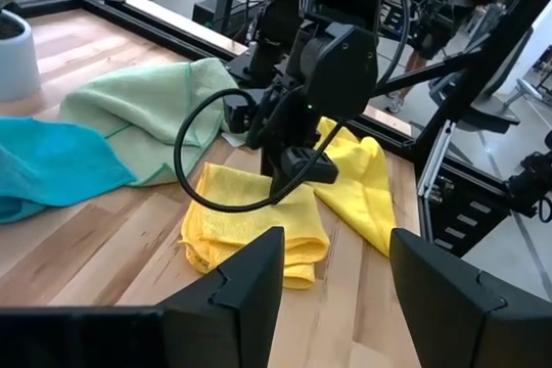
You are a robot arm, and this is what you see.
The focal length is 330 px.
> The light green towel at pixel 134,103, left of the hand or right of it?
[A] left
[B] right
[A] left
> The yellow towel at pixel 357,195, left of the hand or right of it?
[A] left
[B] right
[B] right
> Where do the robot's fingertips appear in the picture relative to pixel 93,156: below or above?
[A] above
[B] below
[B] below
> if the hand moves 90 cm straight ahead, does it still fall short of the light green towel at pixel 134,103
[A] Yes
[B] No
[B] No
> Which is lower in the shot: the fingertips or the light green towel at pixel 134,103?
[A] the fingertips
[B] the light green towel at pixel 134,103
[A] the fingertips
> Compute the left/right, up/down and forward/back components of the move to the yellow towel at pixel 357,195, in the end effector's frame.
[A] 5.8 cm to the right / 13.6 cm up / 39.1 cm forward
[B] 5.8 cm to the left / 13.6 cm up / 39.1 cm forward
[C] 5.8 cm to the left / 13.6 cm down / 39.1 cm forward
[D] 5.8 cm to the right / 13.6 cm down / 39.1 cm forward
[D] 5.8 cm to the right / 13.6 cm down / 39.1 cm forward
